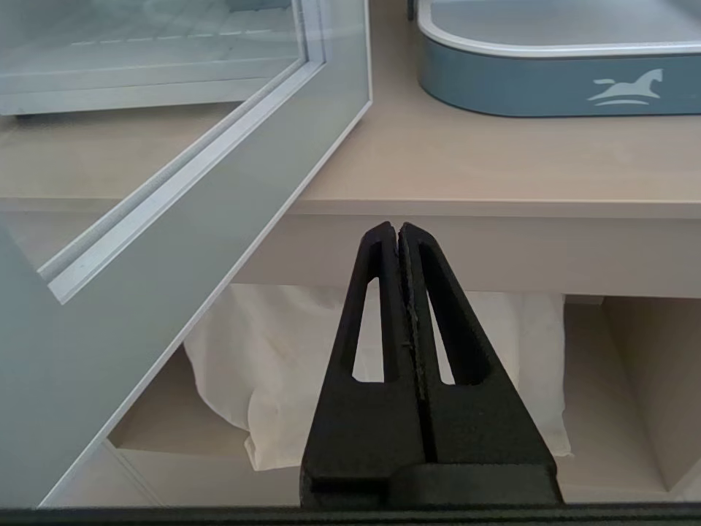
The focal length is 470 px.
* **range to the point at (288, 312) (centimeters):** 60.9
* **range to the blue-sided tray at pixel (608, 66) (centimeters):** 38.0
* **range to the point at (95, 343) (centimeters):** 17.8
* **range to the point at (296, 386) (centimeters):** 68.1
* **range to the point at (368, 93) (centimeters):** 41.8
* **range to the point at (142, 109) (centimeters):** 47.8
